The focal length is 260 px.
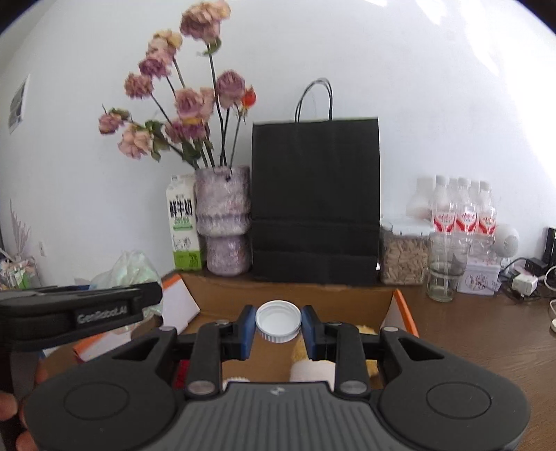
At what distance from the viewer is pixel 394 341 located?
79 mm

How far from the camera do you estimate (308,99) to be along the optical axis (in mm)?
514

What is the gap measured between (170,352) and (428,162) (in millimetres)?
607

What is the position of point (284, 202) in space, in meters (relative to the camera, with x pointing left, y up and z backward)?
(-0.011, 0.094, -0.501)

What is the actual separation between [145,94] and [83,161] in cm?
57.2

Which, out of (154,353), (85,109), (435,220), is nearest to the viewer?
(154,353)

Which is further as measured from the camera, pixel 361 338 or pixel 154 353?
pixel 361 338

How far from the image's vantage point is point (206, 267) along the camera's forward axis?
2.069ft

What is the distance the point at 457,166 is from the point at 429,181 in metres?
0.09

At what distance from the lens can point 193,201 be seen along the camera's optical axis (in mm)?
573

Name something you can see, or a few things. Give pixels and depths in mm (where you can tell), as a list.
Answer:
- milk carton (182, 226): 589 mm
- black paper bag (315, 208): 487 mm
- white plastic lid (278, 321)
- glass (445, 274)

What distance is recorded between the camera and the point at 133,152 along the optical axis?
1.419 feet

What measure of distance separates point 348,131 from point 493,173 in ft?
1.30

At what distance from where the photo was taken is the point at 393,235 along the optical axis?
46.0 cm

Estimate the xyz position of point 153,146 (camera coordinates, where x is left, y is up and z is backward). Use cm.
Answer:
(26.6, 22.1, -47.0)

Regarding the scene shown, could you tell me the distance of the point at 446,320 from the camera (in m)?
0.35

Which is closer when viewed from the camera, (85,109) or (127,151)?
(127,151)

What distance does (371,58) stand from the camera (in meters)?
0.45
